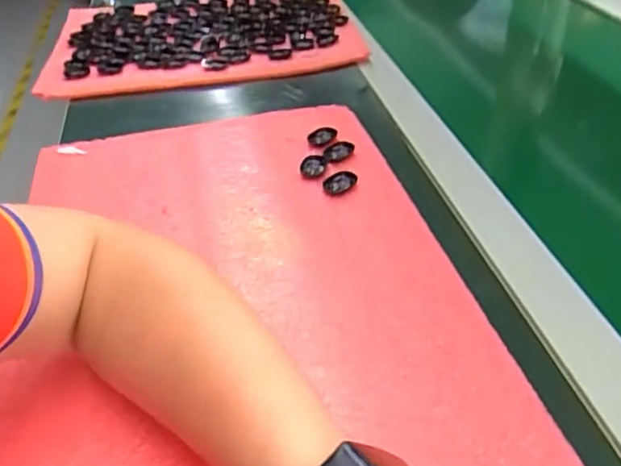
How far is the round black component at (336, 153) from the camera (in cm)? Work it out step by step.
Edges: (325, 159), (353, 144)
True size ≈ 2.6 cm
Apparent size = sqrt((353 - 325)^2 + (159 - 144)^2) = 32 px
Focal length ≈ 600 px
Depth = focal length * true size / apparent size = 600 * 2.6 / 32 = 48.8 cm
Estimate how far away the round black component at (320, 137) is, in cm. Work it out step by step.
Edges: (308, 143), (336, 130)
True size ≈ 2.6 cm
Apparent size = sqrt((336 - 308)^2 + (143 - 130)^2) = 31 px
Depth = focal length * true size / apparent size = 600 * 2.6 / 31 = 50.3 cm
